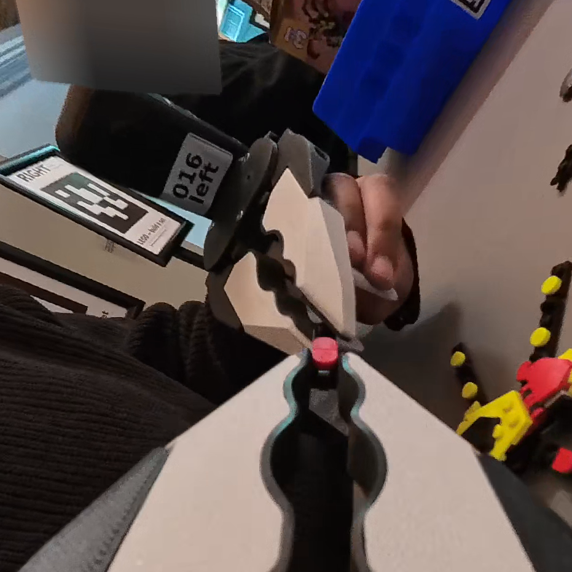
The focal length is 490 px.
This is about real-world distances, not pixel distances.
**Distance from point 358,350 to point 416,136?**
Estimated: 36.6 cm.

**Which is closer to where the photo was taken from, point 82,144 or point 565,333?**
Point 565,333 is closer to the camera.

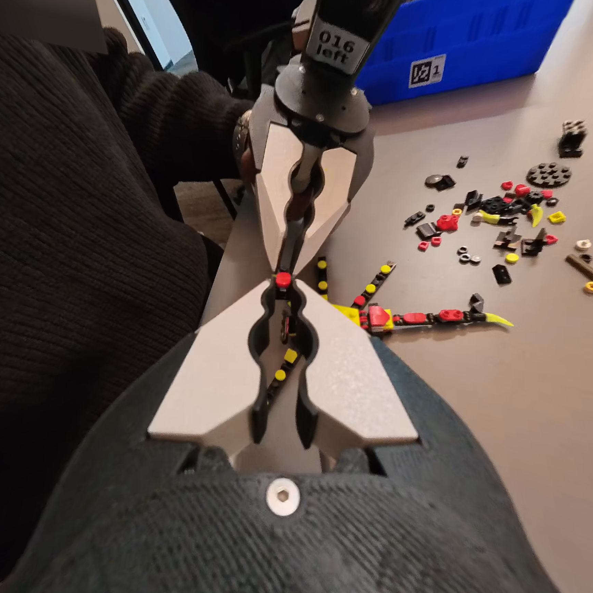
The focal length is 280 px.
**Distance from point 490,344 to point 180,171?**
Estimated: 36.3 cm.

**Which is closer to where the photo was taken from, point 25,568 or point 490,344?**
Point 25,568 is closer to the camera.

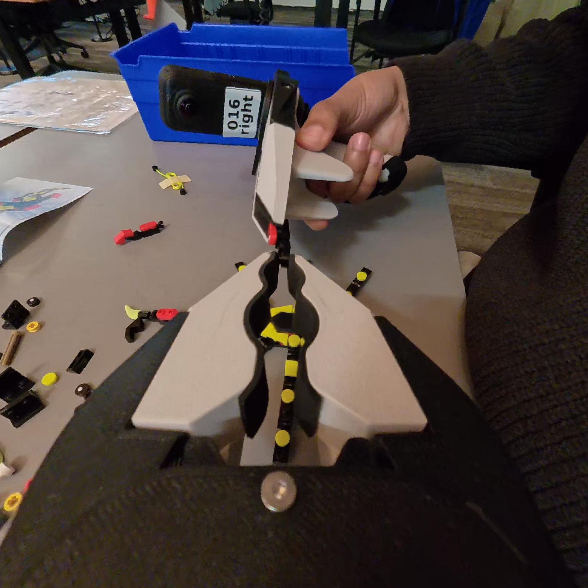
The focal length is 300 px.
**Distance from point 367,84 to point 277,146?**
Estimated: 12.0 cm.

**Which is closer to where the photo was taken from, point 384,378 or point 573,273?**
Point 384,378 is closer to the camera.

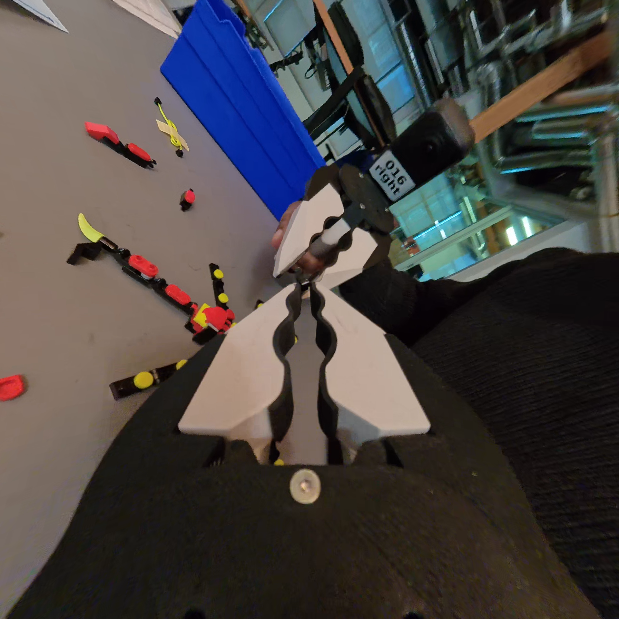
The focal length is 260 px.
**Distance from point 173,40 to point 523,151?**
Estimated: 419.1 cm.

**Which is closer to where the photo was taken from, point 25,475 or point 558,153?**
Point 25,475 is closer to the camera.

